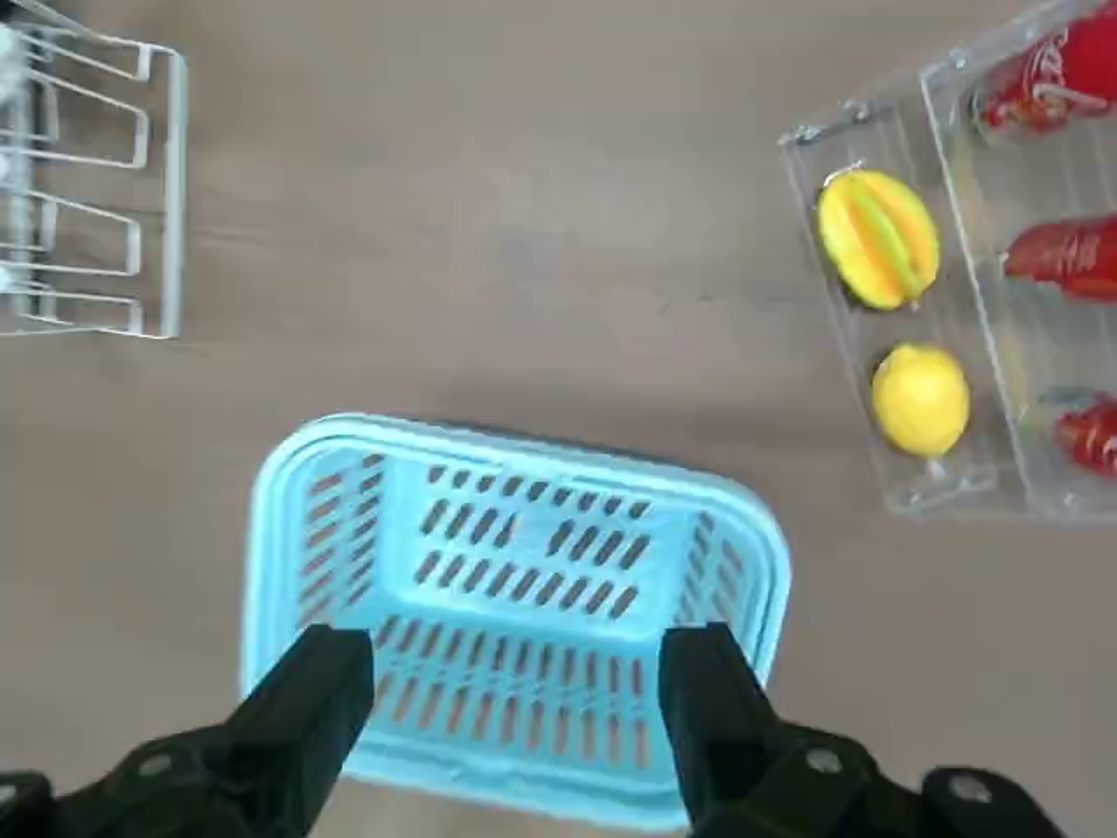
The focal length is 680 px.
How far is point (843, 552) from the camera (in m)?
0.57
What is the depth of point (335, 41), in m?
0.52
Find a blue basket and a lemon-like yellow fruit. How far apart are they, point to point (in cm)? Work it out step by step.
Blue basket: at (517, 575), depth ≈ 59.1 cm
Lemon-like yellow fruit: at (920, 391), depth ≈ 48.2 cm
Offset in the image plane ≈ 33.5 cm
Depth offset = 59.1 − 48.2 = 10.9 cm
Straight-line distance = √(offset in the image plane² + depth offset²) = √(33.5² + 10.9²) = 35.2 cm
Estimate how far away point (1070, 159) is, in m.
0.50
